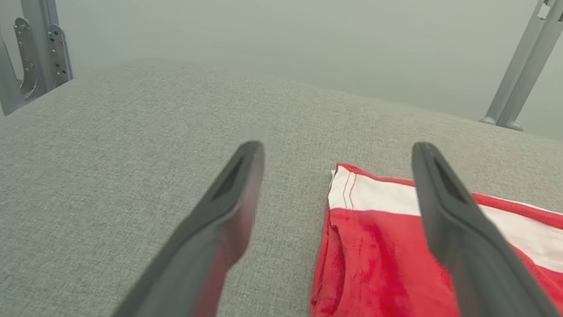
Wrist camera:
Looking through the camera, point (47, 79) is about 0.908 metres away.
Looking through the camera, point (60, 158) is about 0.312 metres away.
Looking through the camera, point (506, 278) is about 0.062 metres away.
